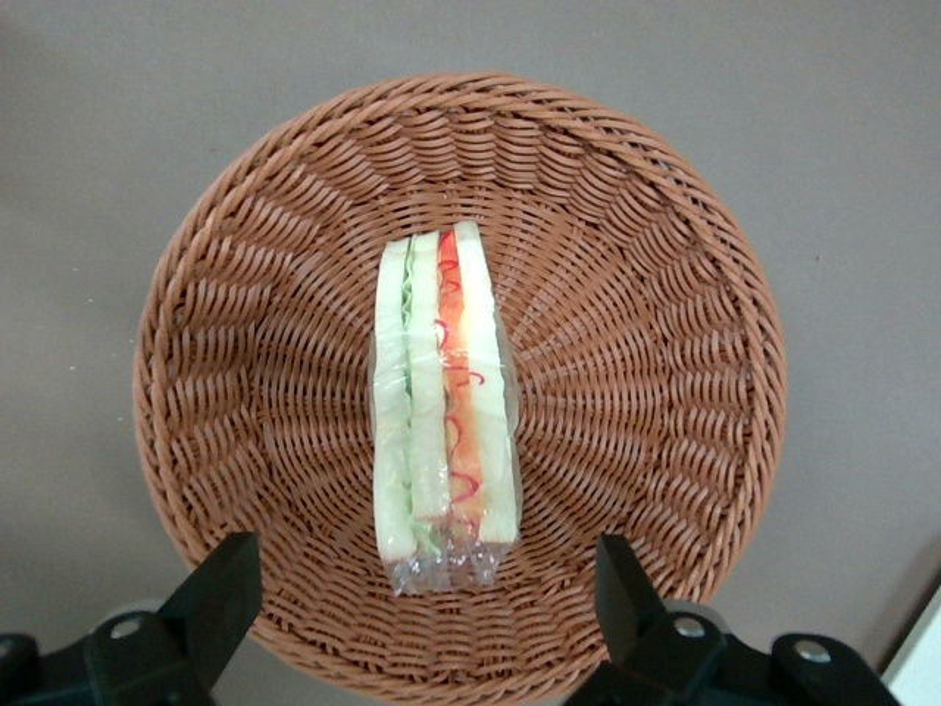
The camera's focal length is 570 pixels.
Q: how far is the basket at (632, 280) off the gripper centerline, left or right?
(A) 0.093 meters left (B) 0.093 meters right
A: B
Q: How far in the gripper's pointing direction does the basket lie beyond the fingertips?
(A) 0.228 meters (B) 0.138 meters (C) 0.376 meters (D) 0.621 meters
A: B
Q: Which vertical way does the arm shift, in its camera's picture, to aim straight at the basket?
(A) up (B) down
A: A
